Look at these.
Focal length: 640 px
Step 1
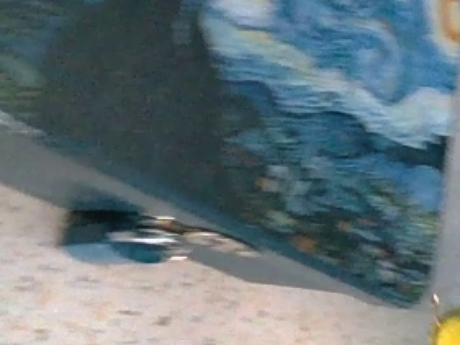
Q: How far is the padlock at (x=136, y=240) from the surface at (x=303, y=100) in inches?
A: About 2.4 in.
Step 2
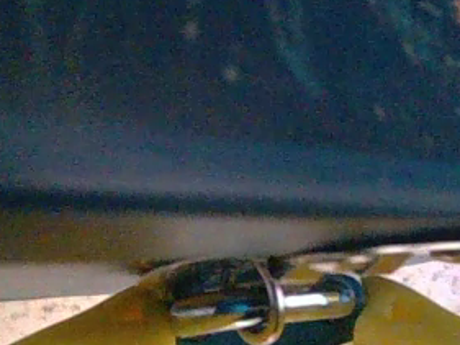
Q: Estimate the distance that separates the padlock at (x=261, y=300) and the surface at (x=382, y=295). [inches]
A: Looks like 0.7 in.
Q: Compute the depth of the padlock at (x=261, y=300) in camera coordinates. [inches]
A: 3.1 in or so.
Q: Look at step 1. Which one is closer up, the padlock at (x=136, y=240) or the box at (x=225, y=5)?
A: That's the box.
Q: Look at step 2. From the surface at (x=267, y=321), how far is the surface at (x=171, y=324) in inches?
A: That's roughly 0.4 in.
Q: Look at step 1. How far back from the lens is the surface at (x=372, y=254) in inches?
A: Approximately 7.8 in.
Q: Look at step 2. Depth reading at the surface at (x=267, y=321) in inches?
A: Depth: 3.1 in.
